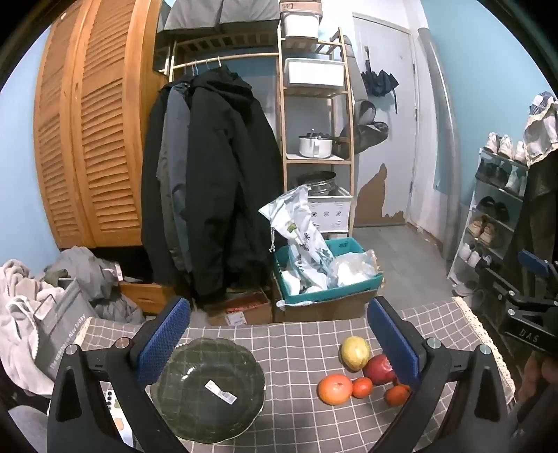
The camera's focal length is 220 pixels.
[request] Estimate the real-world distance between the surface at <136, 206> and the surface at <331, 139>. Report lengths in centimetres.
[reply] About 83.6cm
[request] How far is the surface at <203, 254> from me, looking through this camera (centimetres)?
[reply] About 63.0cm
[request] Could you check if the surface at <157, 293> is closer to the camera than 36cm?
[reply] No
